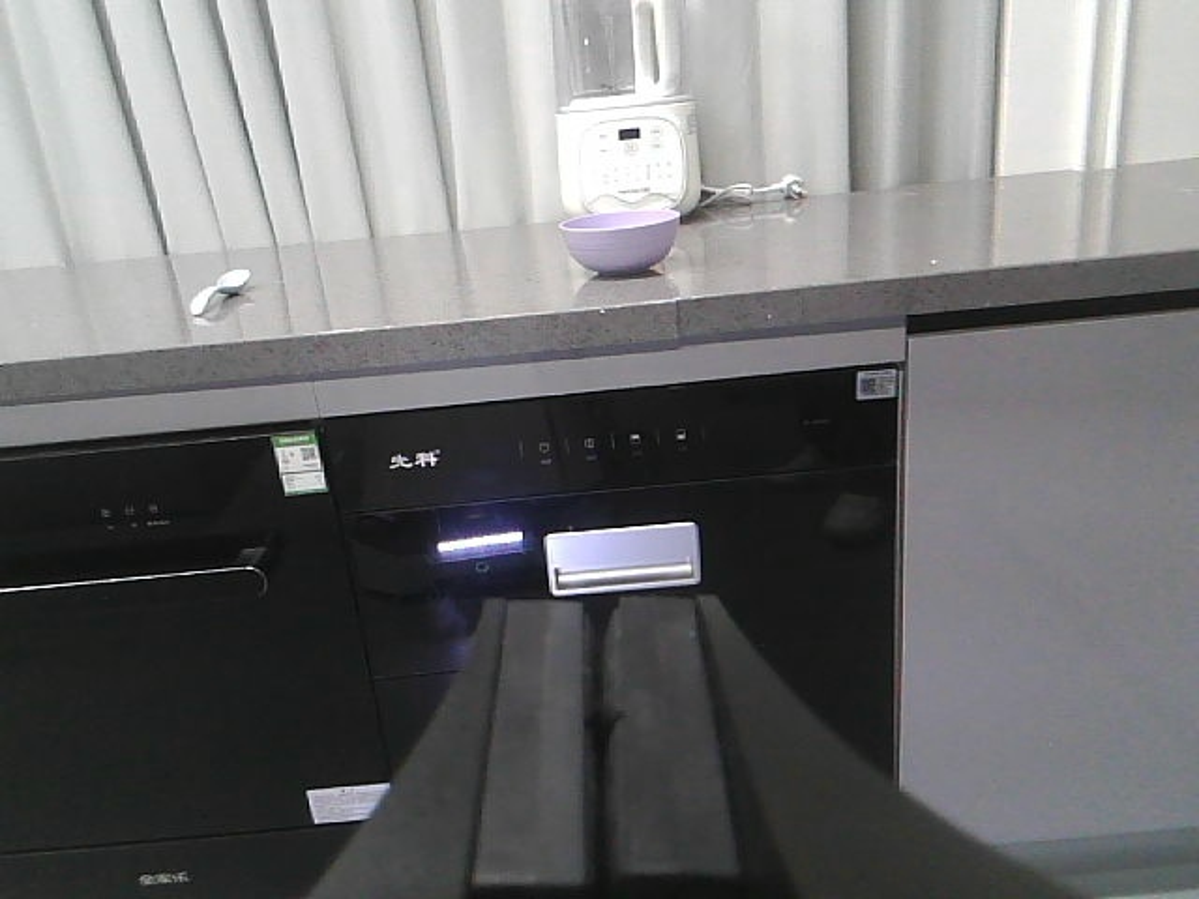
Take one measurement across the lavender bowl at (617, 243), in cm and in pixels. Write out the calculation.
Actual span ≈ 11.6 cm
Edge pixels: (566, 243), (673, 243)
Span in the image = 673 - 566 = 107 px
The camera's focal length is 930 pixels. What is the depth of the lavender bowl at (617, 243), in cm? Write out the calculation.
Depth = focal length × actual span / span in the image = 930 × 11.6 / 107 = 100.8 cm
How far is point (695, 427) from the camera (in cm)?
96.2
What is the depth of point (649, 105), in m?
1.28
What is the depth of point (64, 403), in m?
0.93
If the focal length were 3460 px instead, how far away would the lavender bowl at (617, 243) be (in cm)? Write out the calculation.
Depth = focal length × actual span / span in the image = 3460 × 11.6 / 107 = 375.1 cm
